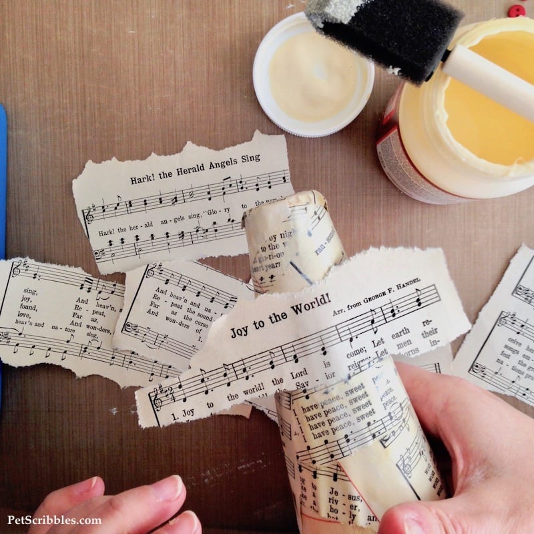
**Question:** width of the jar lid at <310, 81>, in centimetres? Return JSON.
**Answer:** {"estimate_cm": 6.3}

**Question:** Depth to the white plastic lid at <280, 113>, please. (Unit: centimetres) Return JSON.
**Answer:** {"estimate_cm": 38.5}

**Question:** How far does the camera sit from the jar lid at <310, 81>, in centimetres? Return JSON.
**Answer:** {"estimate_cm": 37.8}

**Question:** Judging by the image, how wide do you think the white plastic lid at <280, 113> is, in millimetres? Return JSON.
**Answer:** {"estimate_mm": 63}

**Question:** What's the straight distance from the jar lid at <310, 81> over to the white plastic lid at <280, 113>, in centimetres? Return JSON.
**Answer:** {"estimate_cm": 2.3}

